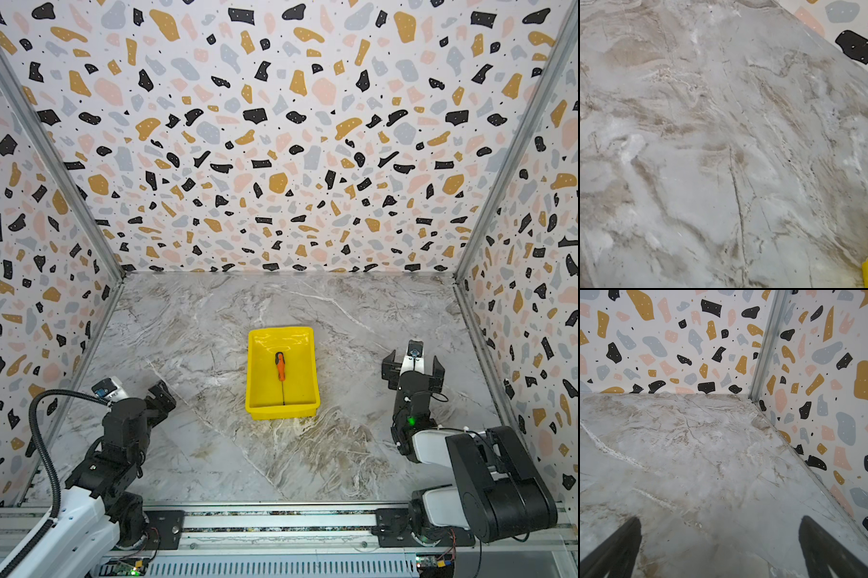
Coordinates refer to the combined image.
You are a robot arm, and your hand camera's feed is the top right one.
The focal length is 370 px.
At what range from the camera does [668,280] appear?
0.749 ft

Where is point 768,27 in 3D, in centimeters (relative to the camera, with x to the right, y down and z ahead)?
(4.6, -13.1, 48.3)

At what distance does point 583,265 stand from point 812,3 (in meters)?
0.493

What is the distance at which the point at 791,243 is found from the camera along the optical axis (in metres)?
0.319

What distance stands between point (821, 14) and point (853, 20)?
1.56 inches

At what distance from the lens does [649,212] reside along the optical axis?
0.241 metres

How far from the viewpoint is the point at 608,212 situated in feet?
0.722

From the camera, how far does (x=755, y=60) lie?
42.4 cm

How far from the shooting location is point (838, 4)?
578 mm

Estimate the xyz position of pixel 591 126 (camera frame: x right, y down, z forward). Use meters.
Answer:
(-0.089, -0.010, 0.240)

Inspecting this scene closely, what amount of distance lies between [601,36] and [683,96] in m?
0.084

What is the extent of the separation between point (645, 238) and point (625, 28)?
6.88 inches

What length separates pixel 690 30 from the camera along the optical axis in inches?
14.78

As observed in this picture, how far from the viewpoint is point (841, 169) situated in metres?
0.419

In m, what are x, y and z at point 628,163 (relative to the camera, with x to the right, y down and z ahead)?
(-0.064, 0.013, 0.248)

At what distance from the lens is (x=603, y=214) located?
21.7cm
